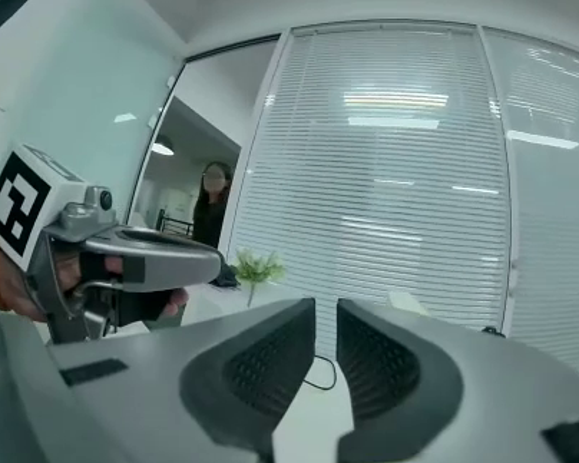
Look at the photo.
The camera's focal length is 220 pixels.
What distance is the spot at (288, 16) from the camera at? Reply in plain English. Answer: Maybe 0.970 m.
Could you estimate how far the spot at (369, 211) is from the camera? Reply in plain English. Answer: Estimated at 0.738 m.
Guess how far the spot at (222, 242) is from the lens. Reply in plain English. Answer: Roughly 0.939 m from the viewpoint.
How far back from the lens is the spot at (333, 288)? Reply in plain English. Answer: Looks like 0.759 m.
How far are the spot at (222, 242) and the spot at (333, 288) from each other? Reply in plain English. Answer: ~0.497 m
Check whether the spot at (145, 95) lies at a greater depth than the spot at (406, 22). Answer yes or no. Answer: Yes.
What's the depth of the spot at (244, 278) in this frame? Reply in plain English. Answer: Roughly 0.656 m.
